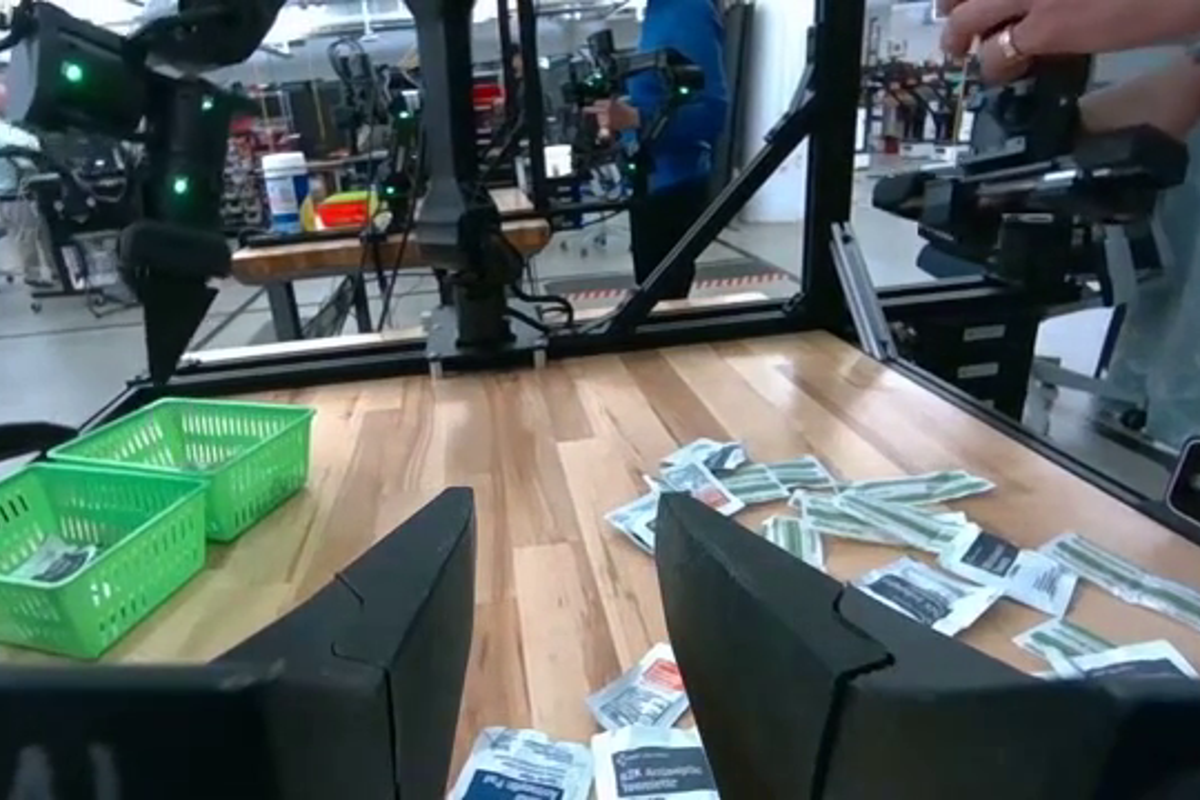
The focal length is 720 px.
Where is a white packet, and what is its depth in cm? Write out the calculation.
Pixel: (521, 765)
Edge pixels: (465, 763), (592, 763)
Span in pixels = 592 - 465 = 127 px
Real span: about 5.2 cm
Distance from the camera = focal length * real span / span in pixels = 720 * 5.2 / 127 = 29.5 cm
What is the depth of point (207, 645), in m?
0.381
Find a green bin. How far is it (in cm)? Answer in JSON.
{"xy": [181, 432], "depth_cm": 58.9}
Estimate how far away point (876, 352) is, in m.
0.689
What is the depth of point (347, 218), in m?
2.095
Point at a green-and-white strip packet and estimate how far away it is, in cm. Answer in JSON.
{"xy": [1143, 590], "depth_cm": 35.0}
